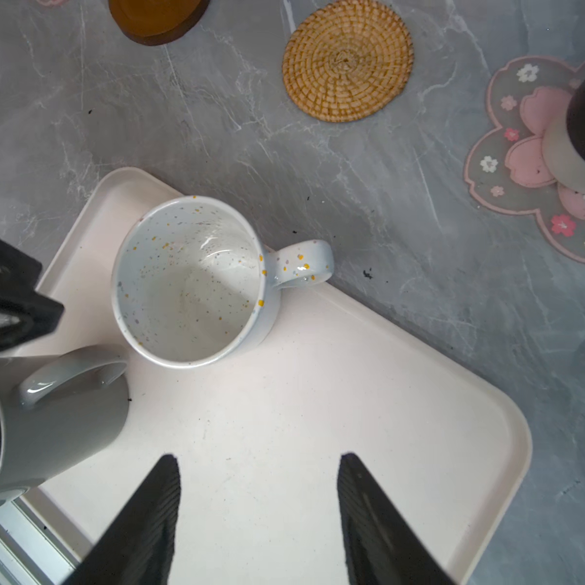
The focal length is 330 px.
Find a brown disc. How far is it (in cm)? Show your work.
Position in the image: (348, 51)
Edges: (286, 90), (407, 30)
Apparent span = √((407 − 286)² + (90 − 30)²) = 135 px
True span ≈ 10.8 cm
Distance = focal length × true span ÷ apparent span = 330 × 10.8 ÷ 135 = 26.4 cm
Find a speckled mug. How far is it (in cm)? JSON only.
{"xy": [198, 279], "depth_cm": 26.8}
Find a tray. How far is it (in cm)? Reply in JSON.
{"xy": [341, 384], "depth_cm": 24.4}
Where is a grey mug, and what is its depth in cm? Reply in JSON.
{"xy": [10, 419], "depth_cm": 17.1}
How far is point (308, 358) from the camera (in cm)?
25.1
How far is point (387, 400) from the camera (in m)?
0.236
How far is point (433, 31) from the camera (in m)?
0.273
